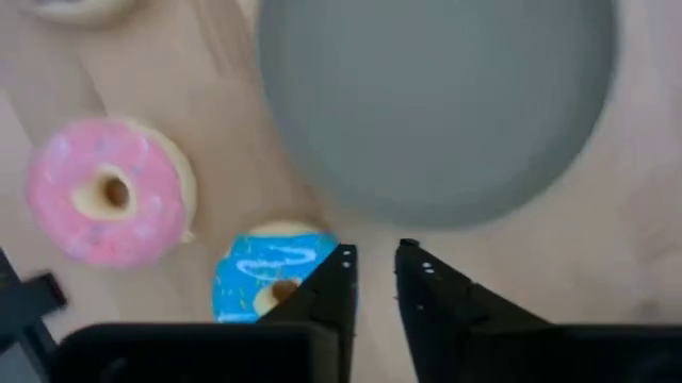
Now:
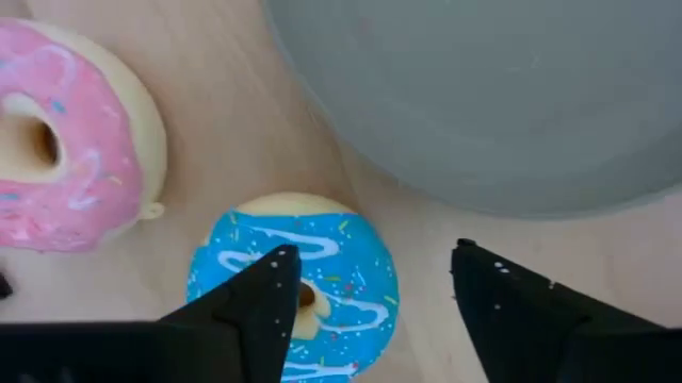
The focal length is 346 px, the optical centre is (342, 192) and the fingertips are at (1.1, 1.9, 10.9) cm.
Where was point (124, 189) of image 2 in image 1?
[173, 223]
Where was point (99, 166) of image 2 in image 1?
[159, 208]
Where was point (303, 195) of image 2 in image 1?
[292, 221]
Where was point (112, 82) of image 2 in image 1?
[168, 153]
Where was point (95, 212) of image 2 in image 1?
[153, 238]
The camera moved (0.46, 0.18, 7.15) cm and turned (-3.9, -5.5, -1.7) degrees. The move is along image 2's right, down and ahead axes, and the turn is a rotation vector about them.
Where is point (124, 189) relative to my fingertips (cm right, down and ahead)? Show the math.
Same point in image 1: (173, 223)
Lens distortion: small
Without the rotation = (173, 223) rotated by (3.9, 5.5, 1.7) degrees = (212, 194)
Shift in x = 212 − 124 = 88 px
Pixels from centre = 212 − 342 = -130 px
Depth = (focal length × move right − pixels from centre × move ahead) / shift = (346 × 0.46 − (-130) × 7.15) / 88 = (159.16 − (-929.5)) / 88 = 1088.66 / 88 = 12.4 cm
Right of the camera = (x − centre x) × depth / focal length = (124 − 342) × 12.4 / 346 = -7.8 cm
Down from the camera = (y − centre y) × depth / focal length = (189 − 192) × 12.4 / 346 = -0.1 cm
Offset = (right, down, depth) − fingertips = (-7.8, -0.1, 12.4) − (1.1, 1.9, 10.9) = (-8.9, -2.0, 1.5) cm
Is that point where the fingertips would close? no
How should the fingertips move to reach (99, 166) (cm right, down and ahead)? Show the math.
Same point in image 1: (159, 208)
Lens distortion: small
Without the rotation = (159, 208) rotated by (3.9, 5.5, 1.7) degrees = (200, 180)
Shift in x = 200 − 99 = 101 px
Pixels from centre = 200 − 342 = -142 px
Depth = (focal length × move right − pixels from centre × move ahead) / shift = (346 × 0.46 − (-142) × 7.15) / 101 = (159.16 − (-1015.3)) / 101 = 1174.46 / 101 = 11.6 cm
Right of the camera = (x − centre x) × depth / focal length = (99 − 342) × 11.6 / 346 = -8.1 cm
Down from the camera = (y − centre y) × depth / focal length = (166 − 192) × 11.6 / 346 = -0.9 cm
Offset = (right, down, depth) − fingertips = (-8.1, -0.9, 11.6) − (1.1, 1.9, 10.9) = (-9.2, -2.8, 0.7) cm
Is that point where the fingertips would close? no
